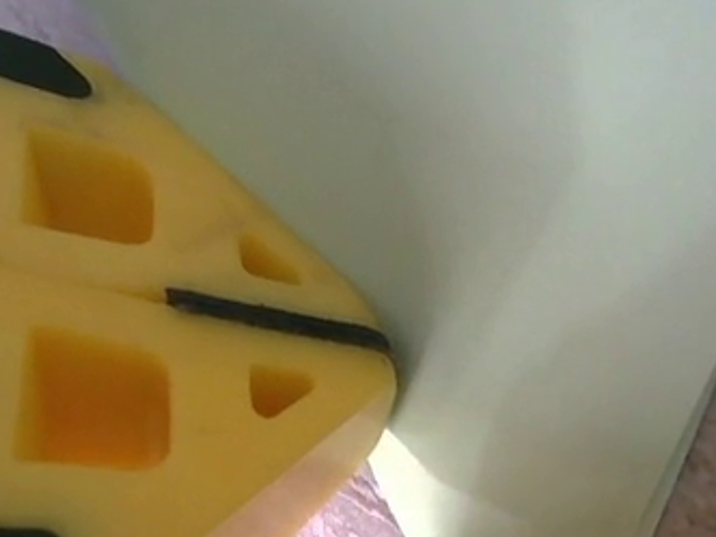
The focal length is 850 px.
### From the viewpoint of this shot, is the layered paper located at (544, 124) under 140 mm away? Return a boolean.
True

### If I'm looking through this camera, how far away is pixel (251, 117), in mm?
81

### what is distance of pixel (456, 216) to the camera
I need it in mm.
69

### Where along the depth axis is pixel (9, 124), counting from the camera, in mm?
71

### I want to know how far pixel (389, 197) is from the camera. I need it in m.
0.074

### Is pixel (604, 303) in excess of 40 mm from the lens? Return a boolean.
True

